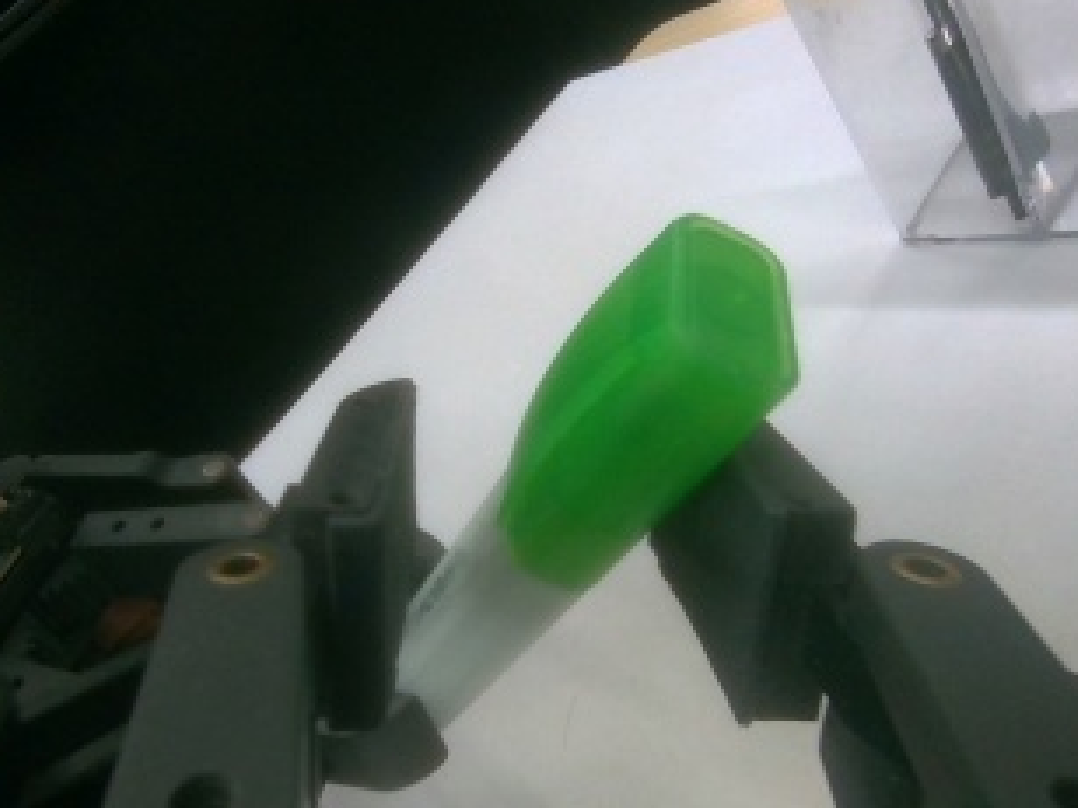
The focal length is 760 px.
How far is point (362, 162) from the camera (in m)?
1.244
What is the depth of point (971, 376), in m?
0.205
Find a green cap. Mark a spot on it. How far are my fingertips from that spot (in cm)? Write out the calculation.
Where the fingertips would meet: at (528, 432), depth ≈ 11.2 cm
Green cap: at (673, 372), depth ≈ 7.1 cm
Ahead = object depth − fingertip depth = 7.1 − 11.2 = -4.1 cm
Right of the fingertips ≈ 1.0 cm
Down from the fingertips ≈ -0.8 cm
Straight-line distance = √(ahead² + right² + down²) = √((-4.1)² + 1.0² + (-0.8)²) = 4.3 cm
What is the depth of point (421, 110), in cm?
128.1
